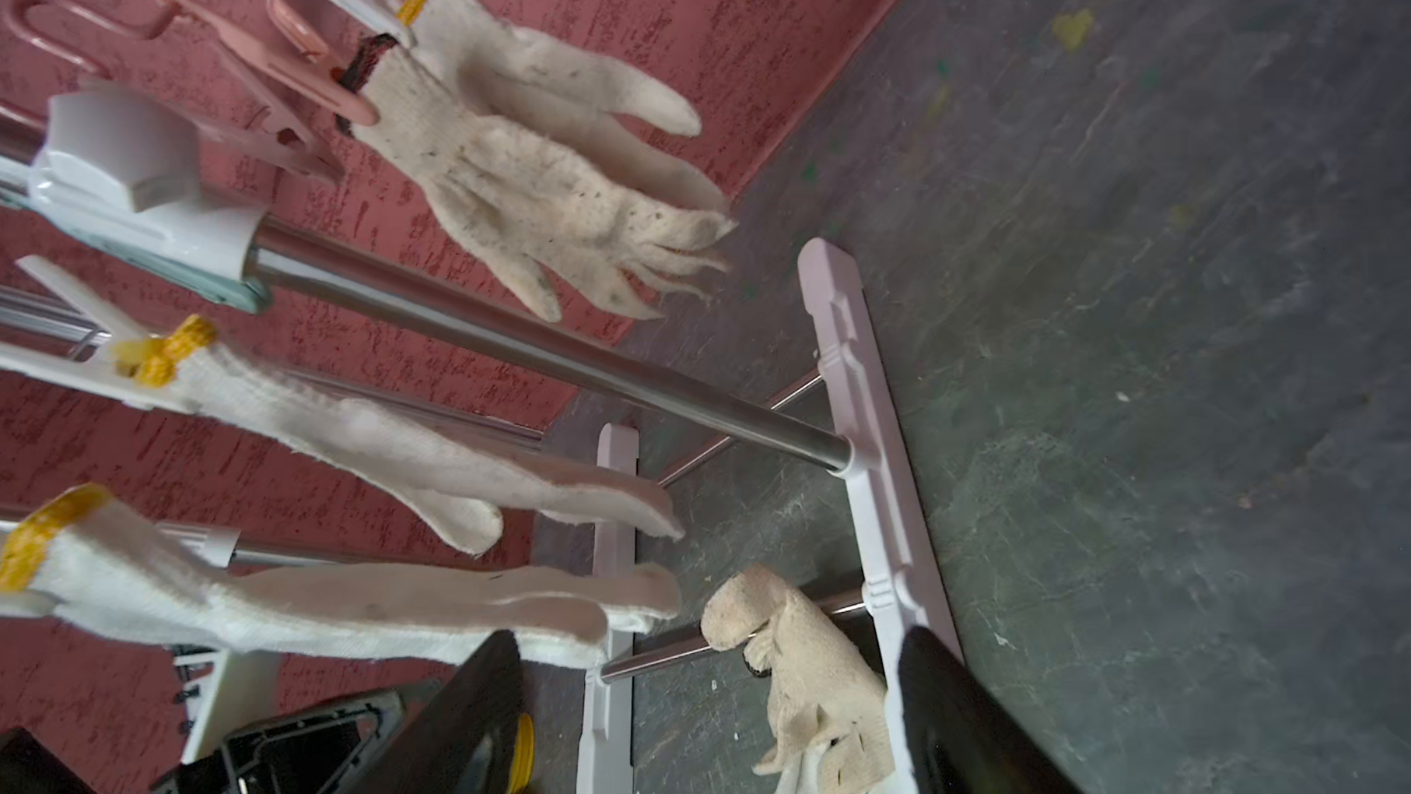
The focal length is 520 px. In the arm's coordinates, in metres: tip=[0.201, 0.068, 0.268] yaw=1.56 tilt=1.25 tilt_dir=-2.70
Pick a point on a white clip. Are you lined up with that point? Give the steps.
White clip: at (396, 27)
Where the gripper would land, going straight down: (1187, 697)
Error right in the picture ≈ -0.110 m
Error up in the picture ≈ 0.248 m
Picture right, in the arm's axes = (cos(yaw), sin(yaw)) = (cos(1.56), sin(1.56)) = (0.011, 1.000)
Picture up, in the arm's axes = (-sin(yaw), cos(yaw)) = (-1.000, 0.011)
Move = error right · picture right + error up · picture up = -0.110 · (0.011, 1.000) + 0.248 · (-1.000, 0.011) = (-0.249, -0.107) m
Target = tip + move = (0.201, 0.068) + (-0.249, -0.107) = (-0.048, -0.039) m
Length of the move = √((-0.249)² + (-0.107)²) = 0.271 m
Lined up (within 0.02 m)? 0.271 ≥ 0.02, so no
